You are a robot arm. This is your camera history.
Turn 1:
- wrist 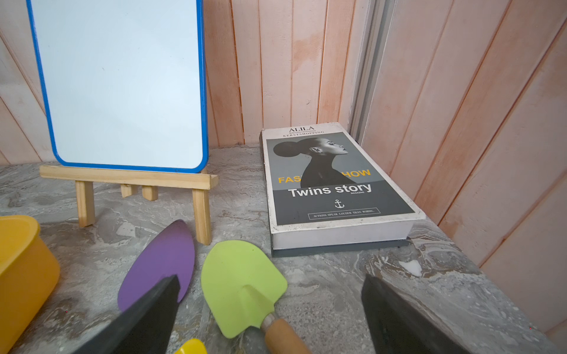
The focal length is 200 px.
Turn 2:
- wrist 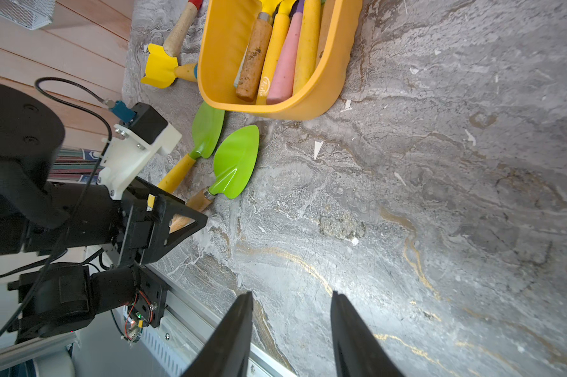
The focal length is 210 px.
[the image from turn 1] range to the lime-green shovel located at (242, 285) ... 8 in.
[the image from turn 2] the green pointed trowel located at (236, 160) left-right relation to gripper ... Left.
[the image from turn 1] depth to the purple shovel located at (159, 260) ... 9 in.
